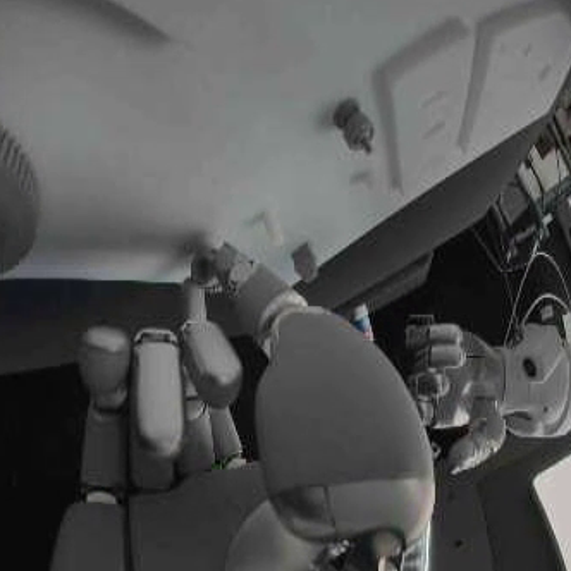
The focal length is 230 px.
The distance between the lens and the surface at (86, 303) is 12 centimeters.
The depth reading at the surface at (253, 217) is 14 centimeters.
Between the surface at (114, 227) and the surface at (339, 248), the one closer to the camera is the surface at (114, 227).
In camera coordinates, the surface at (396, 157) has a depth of 14 centimeters.
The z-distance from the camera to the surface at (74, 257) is 8 centimeters.
